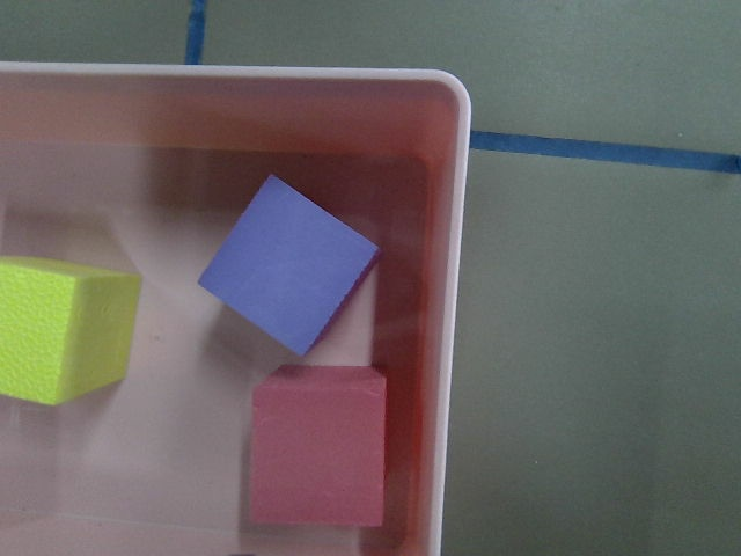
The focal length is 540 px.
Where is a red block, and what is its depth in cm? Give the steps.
Location: (317, 452)
Edge pixels: (252, 443), (384, 447)
Apparent size = sqrt((384 - 252)**2 + (447 - 443)**2) = 132 px
Actual size ~ 6.1 cm
Depth = focal length * actual size / apparent size = 540 * 6.1 / 132 = 25.0 cm
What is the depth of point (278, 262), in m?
0.24
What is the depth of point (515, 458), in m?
0.30
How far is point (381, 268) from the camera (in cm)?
30.2
